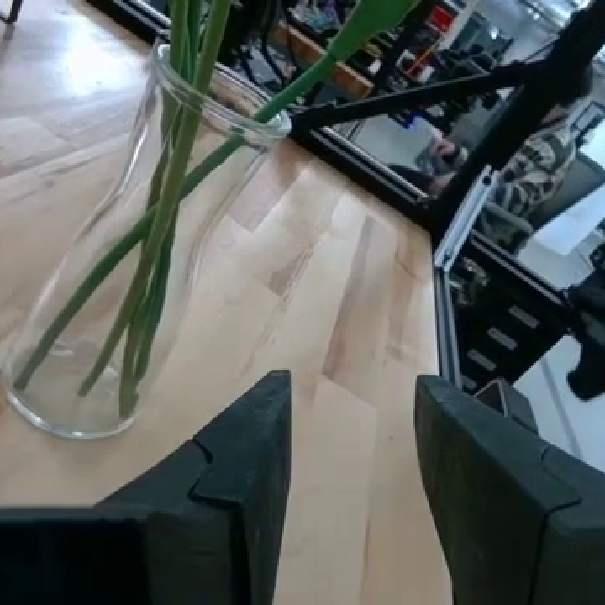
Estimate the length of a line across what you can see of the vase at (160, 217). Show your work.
Physical size ~ 14.9 cm
Opposite edges: (57, 433), (230, 71)
Size in the image = sqrt((230 - 57)**2 + (433 - 71)**2) = 401 px
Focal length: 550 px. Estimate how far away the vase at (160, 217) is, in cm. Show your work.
Distance = focal length * physical size / size in the image = 550 * 14.9 / 401 = 20.4 cm
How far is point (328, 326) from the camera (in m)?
0.389
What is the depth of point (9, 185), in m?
0.312
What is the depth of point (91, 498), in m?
0.198
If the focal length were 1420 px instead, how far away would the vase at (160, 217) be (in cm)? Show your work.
Distance = focal length * physical size / size in the image = 1420 * 14.9 / 401 = 52.8 cm
